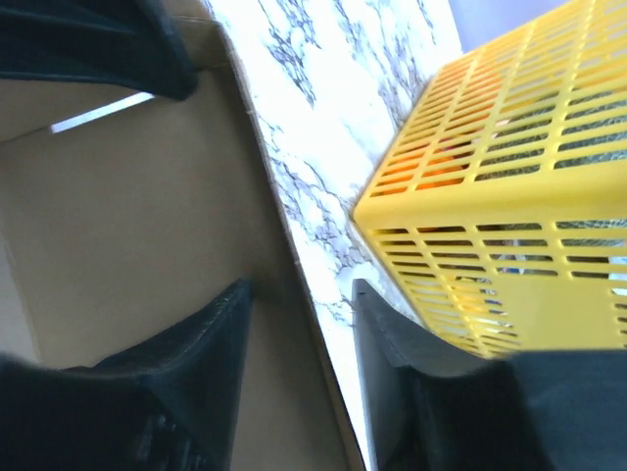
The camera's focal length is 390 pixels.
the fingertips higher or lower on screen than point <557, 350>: higher
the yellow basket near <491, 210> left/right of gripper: right
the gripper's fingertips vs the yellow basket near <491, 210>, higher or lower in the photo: lower
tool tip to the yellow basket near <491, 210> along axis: 85 millimetres
